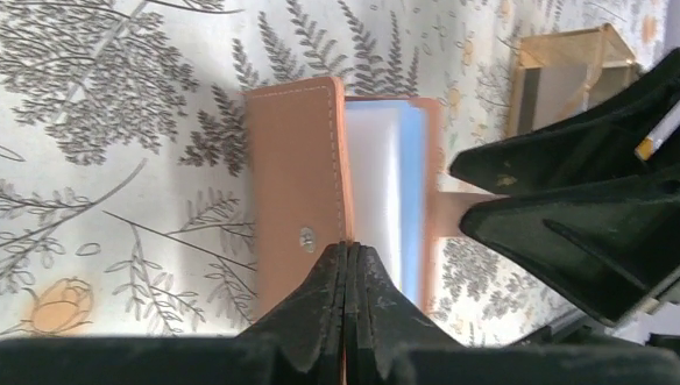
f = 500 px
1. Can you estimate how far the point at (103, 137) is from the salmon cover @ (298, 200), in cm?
Close to 6.8cm.
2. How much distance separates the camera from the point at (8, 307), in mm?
153mm, roughly.
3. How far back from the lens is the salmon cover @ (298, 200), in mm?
I'd say 171mm.
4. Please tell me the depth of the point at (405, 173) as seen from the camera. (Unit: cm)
The camera is 20.6cm from the point at (405, 173).
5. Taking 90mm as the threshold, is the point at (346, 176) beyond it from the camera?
yep
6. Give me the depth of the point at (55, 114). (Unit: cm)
Somewhere near 15.7cm.
